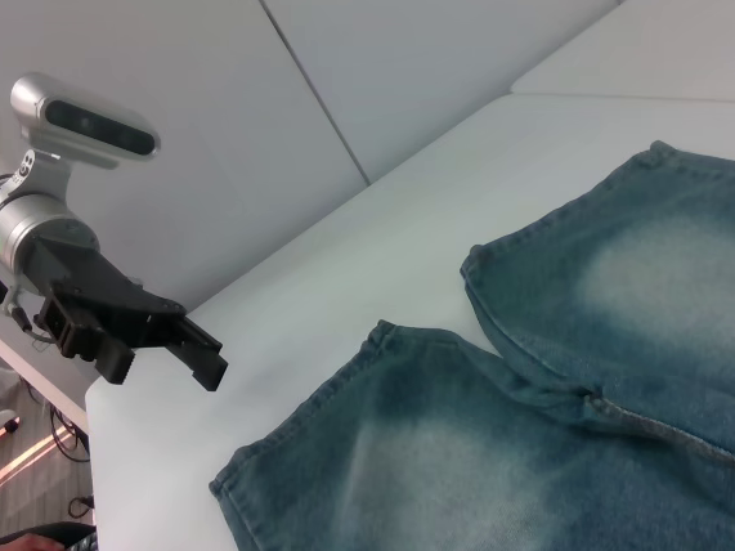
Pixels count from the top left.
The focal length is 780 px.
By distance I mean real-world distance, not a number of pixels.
Measured point to point, the point at (457, 153) and the point at (299, 183) are 18.7 cm apart.
Between the point at (299, 183) and the point at (376, 455), the one more in the foreground is the point at (376, 455).
From the camera's viewpoint, the closer of the point at (690, 433) and the point at (178, 224) is the point at (690, 433).
Between the point at (521, 475) and the point at (642, 533), the more distant from the lens is the point at (521, 475).
The actual distance between the point at (642, 533) and the point at (690, 433) is close to 4.9 cm.
The camera is separated from the point at (457, 153) by 85.0 cm.
distance from the point at (376, 455) to the point at (178, 224) is roughly 47.3 cm
